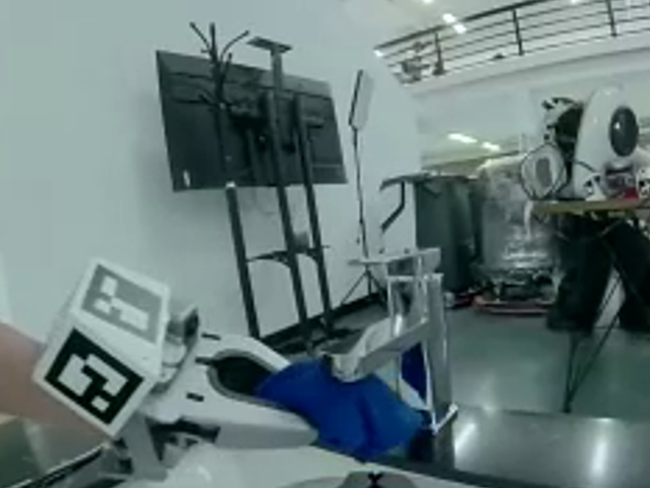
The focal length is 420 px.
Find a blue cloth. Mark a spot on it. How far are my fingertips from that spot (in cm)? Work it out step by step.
Where the fingertips would meet: pixel (349, 469), depth: about 10.7 cm
Blue cloth: pixel (355, 419), depth: about 29.1 cm
Forward = object depth - fingertip depth = 29.1 - 10.7 = 18.4 cm
Right of the fingertips: about -0.7 cm
Down from the fingertips: about 5.3 cm
Total distance = sqrt(forward^2 + right^2 + down^2) = sqrt(18.4^2 + (-0.7)^2 + 5.3^2) = 19.2 cm
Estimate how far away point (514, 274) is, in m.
2.91
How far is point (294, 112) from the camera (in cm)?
211.0
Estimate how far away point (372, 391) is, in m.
0.30
